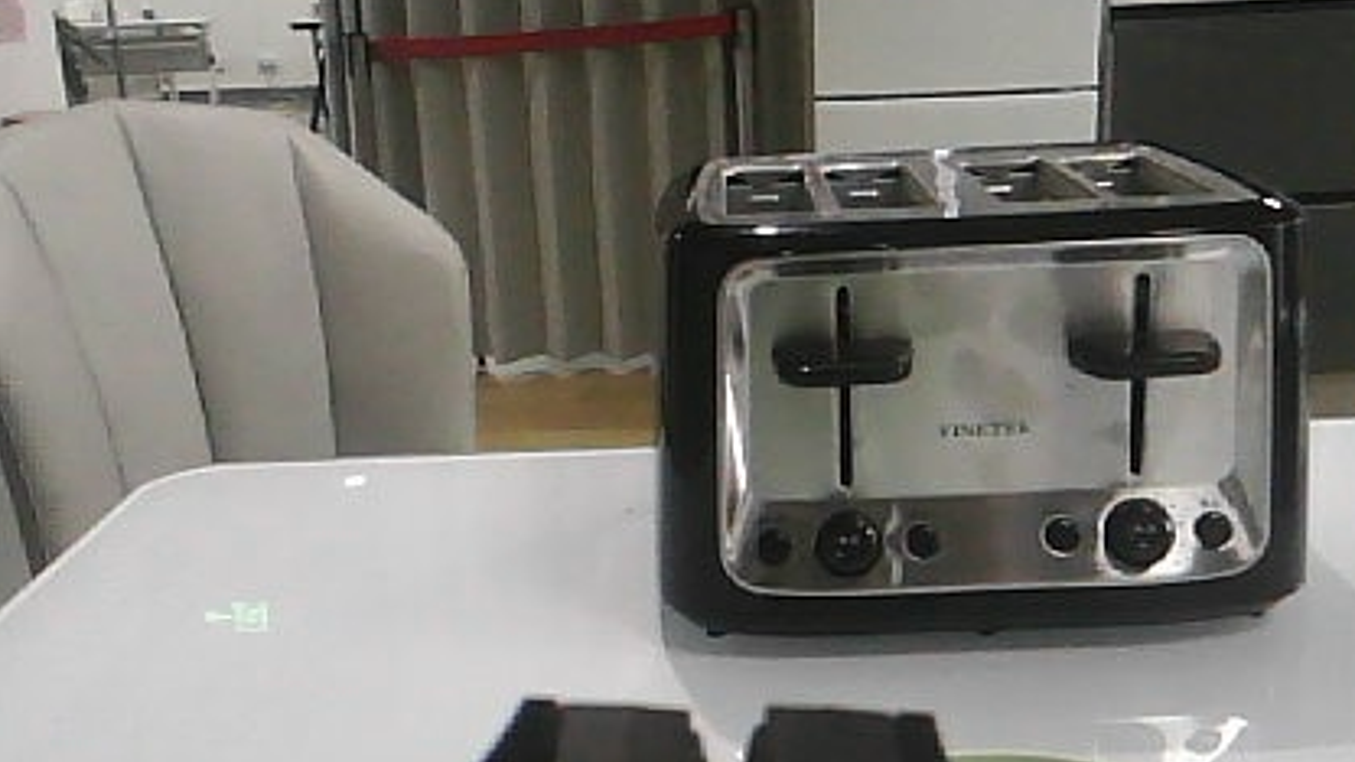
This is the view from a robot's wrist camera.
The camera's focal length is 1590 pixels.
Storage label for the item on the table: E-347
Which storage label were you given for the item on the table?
E-347
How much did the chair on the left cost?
I can't tell the chair's price from a photo.
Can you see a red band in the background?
Yes, a red band stretches across in front of the curtain.
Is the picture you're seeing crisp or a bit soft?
It's a bit soft and grainy, with fine details blurred.
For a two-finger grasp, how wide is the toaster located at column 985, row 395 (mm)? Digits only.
249
